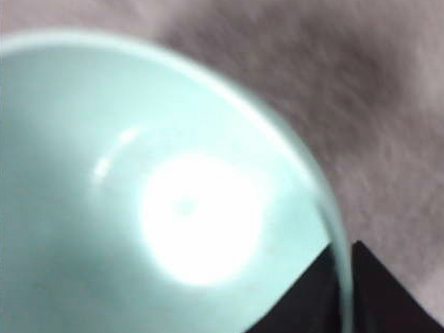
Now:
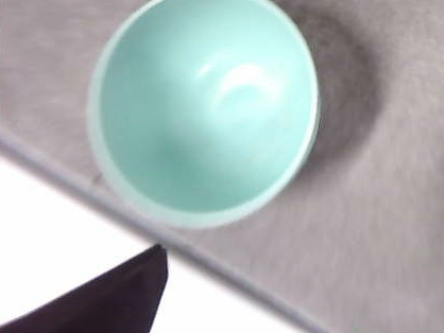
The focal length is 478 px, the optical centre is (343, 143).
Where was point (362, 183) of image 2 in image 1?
out of view
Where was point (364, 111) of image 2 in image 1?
[408, 236]
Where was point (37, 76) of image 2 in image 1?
out of view
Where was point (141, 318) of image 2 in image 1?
on the gripper
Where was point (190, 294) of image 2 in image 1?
out of view
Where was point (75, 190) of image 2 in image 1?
out of view
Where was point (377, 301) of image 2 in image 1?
out of view
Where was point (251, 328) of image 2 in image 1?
out of view
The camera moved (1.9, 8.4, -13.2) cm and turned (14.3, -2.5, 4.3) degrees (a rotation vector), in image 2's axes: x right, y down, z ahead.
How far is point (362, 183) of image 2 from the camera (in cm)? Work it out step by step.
Match in image 1: out of view, so can't triangulate
Depth by eye ~ 27.0 cm
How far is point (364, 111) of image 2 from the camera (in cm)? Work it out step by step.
Match in image 1: (408, 236)
Lens distortion: small
With the camera's turn undone = (408, 236) rotated by (-14.3, 2.5, -4.3) degrees = (448, 364)
Parallax in y = 364 - 111 = 253 px
Pixels from centre = 364 - 143 = 221 px
Depth = (focal length * move down - pixels from centre * move ahead) / parallax = (478 * 8.4 - 221 * (-13.2)) / 253 = (4015.2 - (-2917.2)) / 253 = 6932.4 / 253 = 27.4 cm
